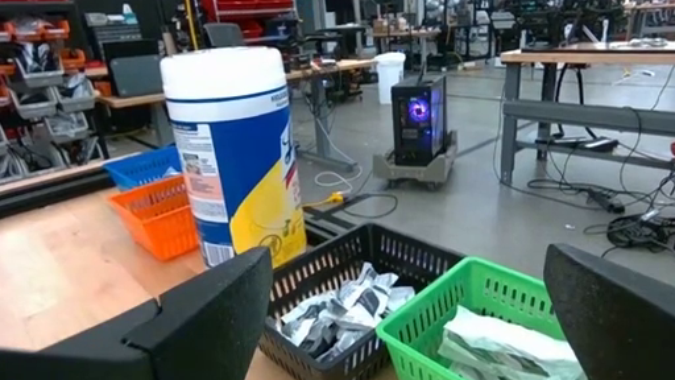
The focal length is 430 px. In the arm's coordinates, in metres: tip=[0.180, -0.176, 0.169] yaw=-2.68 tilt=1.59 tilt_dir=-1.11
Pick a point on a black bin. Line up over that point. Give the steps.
Black bin: pixel (397, 253)
Where the gripper would land: below the picture
Error right in the picture ≈ 0.007 m
Error up in the picture ≈ 0.245 m
Picture right, in the arm's axes = (cos(yaw), sin(yaw)) = (cos(-2.68), sin(-2.68)) = (-0.895, -0.445)
Picture up, in the arm's axes = (-sin(yaw), cos(yaw)) = (0.445, -0.895)
Move = error right * picture right + error up * picture up = 0.007 * (-0.895, -0.445) + 0.245 * (0.445, -0.895) = (0.103, -0.222) m
New position = tip + move = (0.180, -0.176) + (0.103, -0.222) = (0.283, -0.398) m
Length of the move = sqrt(0.103^2 + (-0.222)^2) = 0.245 m
Already lined up (within 0.02 m)? 0.245 >= 0.02, so no
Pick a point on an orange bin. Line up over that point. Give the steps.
Orange bin: pixel (160, 236)
Where the gripper would land: below the picture
Error right in the picture ≈ -0.239 m
Error up in the picture ≈ 0.307 m
Picture right, in the arm's axes = (cos(yaw), sin(yaw)) = (cos(-2.68), sin(-2.68)) = (-0.895, -0.445)
Picture up, in the arm's axes = (-sin(yaw), cos(yaw)) = (0.445, -0.895)
Move = error right * picture right + error up * picture up = -0.239 * (-0.895, -0.445) + 0.307 * (0.445, -0.895) = (0.351, -0.168) m
New position = tip + move = (0.180, -0.176) + (0.351, -0.168) = (0.531, -0.344) m
Length of the move = sqrt(0.351^2 + (-0.168)^2) = 0.389 m
Already lined up (within 0.02 m)? 0.389 >= 0.02, so no
